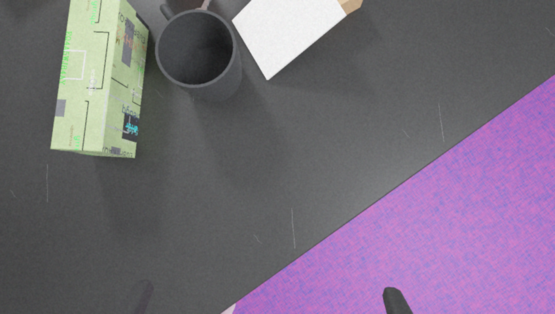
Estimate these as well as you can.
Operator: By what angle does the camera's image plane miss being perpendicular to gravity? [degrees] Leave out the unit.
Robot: 6
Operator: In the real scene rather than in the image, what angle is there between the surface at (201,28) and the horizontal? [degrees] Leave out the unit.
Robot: 87
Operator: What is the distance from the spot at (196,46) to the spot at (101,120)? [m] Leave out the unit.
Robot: 0.144
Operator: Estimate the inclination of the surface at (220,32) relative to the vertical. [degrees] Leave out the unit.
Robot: 3
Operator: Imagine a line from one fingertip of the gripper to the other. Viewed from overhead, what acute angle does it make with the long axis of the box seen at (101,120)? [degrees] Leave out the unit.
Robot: 87
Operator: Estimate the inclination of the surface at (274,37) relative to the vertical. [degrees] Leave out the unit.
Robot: 62
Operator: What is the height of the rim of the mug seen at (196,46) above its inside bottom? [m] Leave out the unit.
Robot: 0.070
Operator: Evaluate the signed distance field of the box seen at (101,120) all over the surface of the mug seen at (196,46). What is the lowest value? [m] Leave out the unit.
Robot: 0.036
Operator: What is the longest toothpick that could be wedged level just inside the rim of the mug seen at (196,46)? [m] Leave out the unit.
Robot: 0.079
